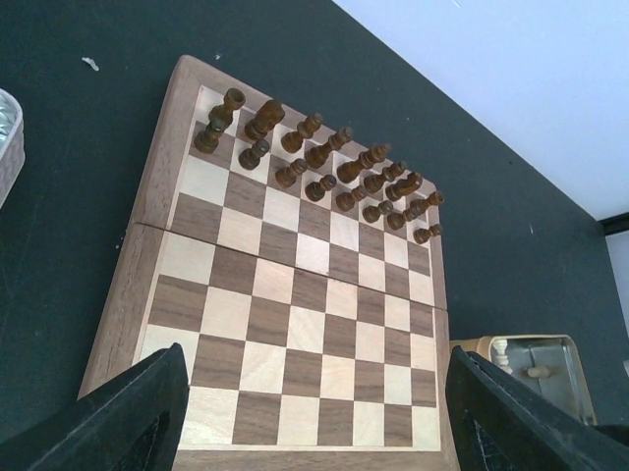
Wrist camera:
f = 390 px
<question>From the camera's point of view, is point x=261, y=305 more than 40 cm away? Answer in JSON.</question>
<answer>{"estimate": false}</answer>
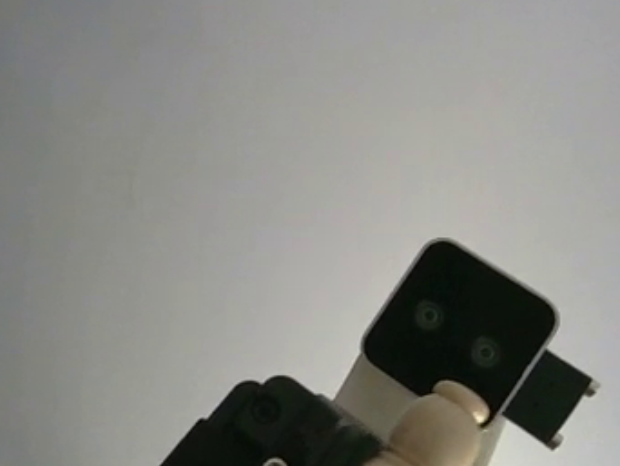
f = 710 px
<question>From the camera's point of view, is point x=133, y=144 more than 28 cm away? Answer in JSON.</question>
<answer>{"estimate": true}</answer>
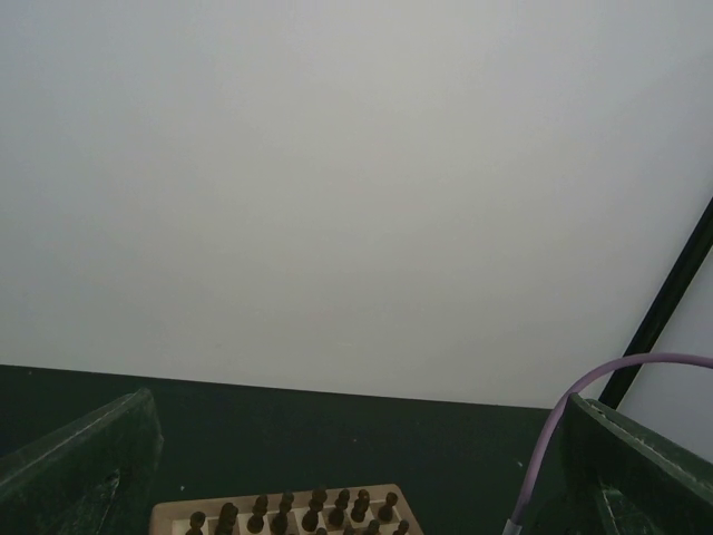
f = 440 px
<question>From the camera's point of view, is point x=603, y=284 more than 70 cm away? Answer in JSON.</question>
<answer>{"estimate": true}</answer>
